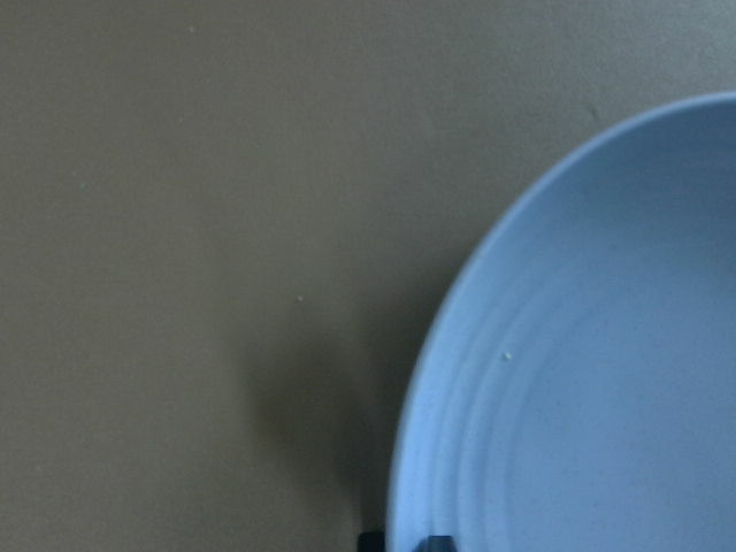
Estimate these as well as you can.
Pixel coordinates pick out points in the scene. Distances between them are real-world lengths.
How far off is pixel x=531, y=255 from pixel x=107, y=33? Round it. 5 inches
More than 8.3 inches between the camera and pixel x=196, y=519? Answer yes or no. no
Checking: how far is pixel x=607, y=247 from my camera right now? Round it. 6 inches
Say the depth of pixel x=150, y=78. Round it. 6 inches
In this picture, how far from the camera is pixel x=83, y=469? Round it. 6 inches
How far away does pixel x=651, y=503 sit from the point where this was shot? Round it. 6 inches
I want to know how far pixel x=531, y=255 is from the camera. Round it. 6 inches
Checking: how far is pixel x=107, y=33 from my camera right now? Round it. 6 inches
